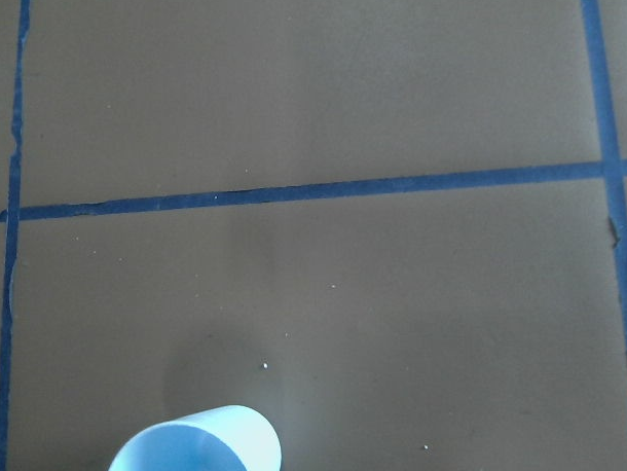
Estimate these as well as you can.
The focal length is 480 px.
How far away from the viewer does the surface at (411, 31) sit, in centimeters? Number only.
31.0
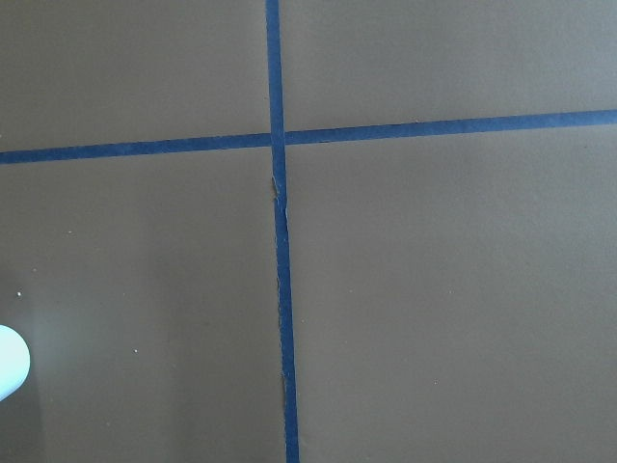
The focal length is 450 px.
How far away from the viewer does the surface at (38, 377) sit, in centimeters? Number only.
35.7
